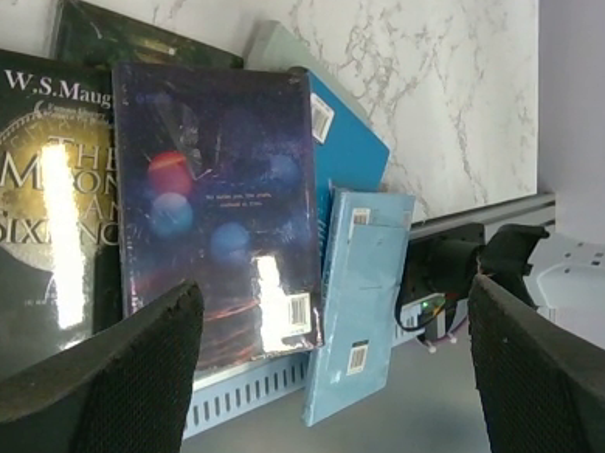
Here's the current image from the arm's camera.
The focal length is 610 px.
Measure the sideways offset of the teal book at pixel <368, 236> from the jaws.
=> For the teal book at pixel <368, 236>: 3.1 cm to the right.
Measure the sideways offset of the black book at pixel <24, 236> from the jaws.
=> For the black book at pixel <24, 236>: 20.0 cm to the left.
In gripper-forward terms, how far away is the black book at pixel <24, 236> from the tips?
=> 15.4 cm more.
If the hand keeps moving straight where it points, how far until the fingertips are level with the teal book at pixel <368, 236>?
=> Around 26.8 cm forward.
